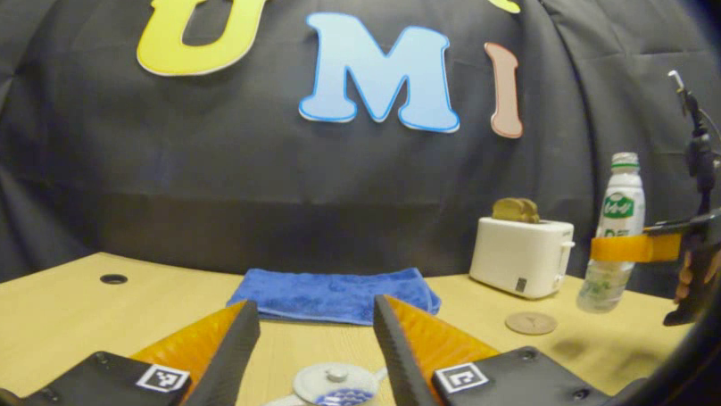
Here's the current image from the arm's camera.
**Judging by depth only, is the point at (335, 98) nearer to the viewer than the point at (524, 313)?
(1) Yes (2) No**
2

**What is the distance between the camera and the point at (128, 90)?
(1) 0.444 metres (2) 0.712 metres**
1

**Depth to the point at (302, 22), please.
(1) 0.856 metres (2) 0.554 metres**
2

**Find the real distance, not the image one, between the point at (302, 22) and the point at (219, 277).
(1) 1.384 metres (2) 0.712 metres**
2

**Is the point at (219, 277) out past 0.3 metres from the camera?
(1) Yes (2) No**
1

**Tell me the distance from the viewpoint to the point at (478, 274).
(1) 2.866 metres (2) 0.643 metres (3) 1.357 metres (4) 0.305 metres**
2

**what is distance between the point at (335, 98) and the point at (524, 313)
(1) 0.633 metres (2) 0.927 metres**
1

